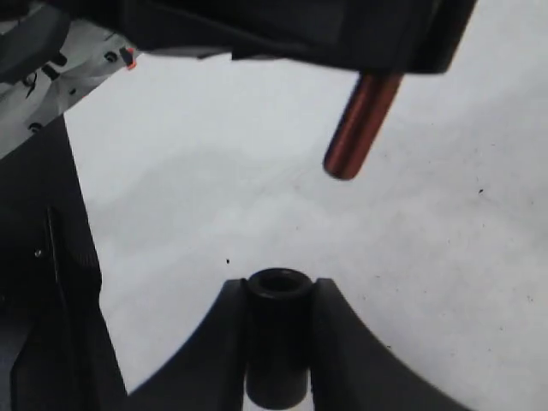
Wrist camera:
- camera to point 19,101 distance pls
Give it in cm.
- Approximately 238.8 cm
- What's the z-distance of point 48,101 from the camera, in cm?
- Approximately 222.5 cm
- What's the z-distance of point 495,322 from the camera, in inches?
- Approximately 9.7 in
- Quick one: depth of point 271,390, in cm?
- Approximately 11.0 cm
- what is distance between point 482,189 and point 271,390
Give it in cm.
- Approximately 23.7 cm
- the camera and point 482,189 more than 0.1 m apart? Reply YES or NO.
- YES
